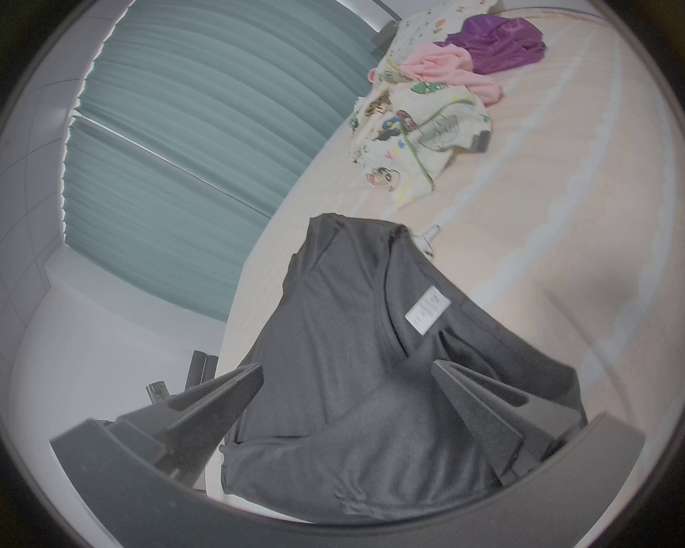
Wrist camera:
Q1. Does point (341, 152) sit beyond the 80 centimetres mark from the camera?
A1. No.

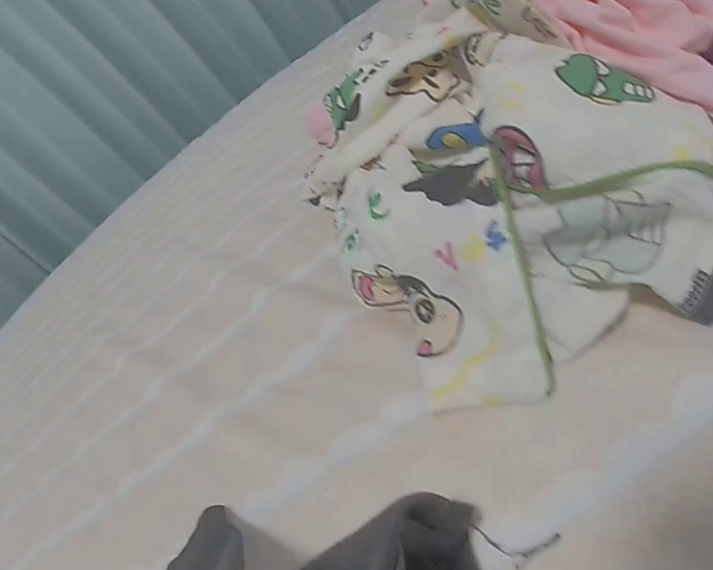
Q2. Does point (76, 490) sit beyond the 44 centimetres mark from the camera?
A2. No.

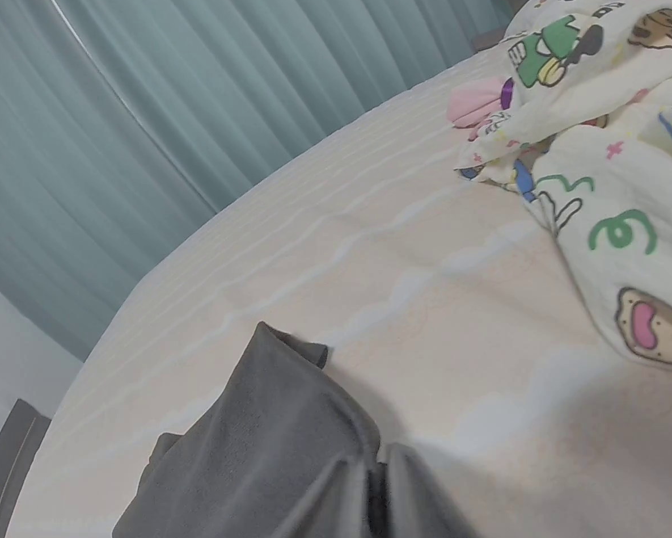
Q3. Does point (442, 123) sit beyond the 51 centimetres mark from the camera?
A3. No.

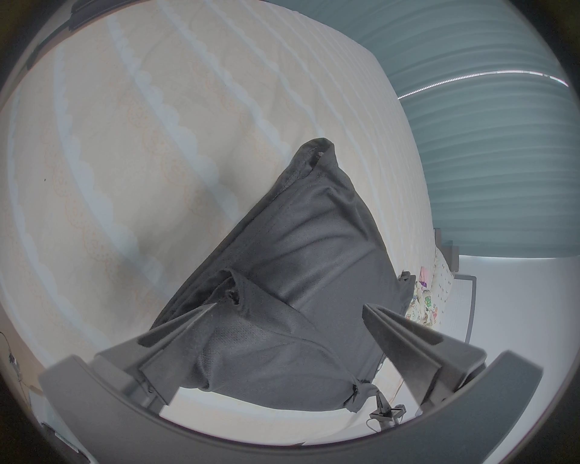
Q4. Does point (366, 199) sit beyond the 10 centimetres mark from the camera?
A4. Yes.

